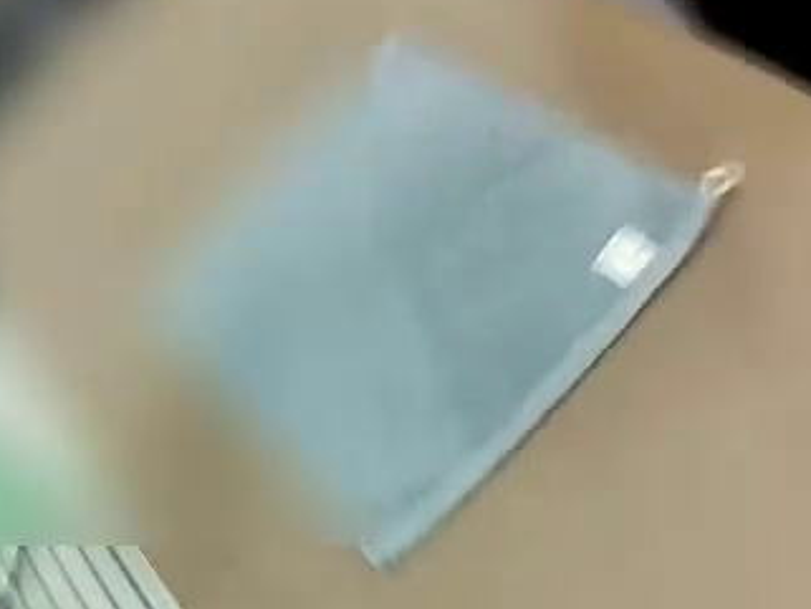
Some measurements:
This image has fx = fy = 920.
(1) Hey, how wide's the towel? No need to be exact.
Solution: 33 centimetres
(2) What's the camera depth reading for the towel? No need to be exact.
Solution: 66 centimetres
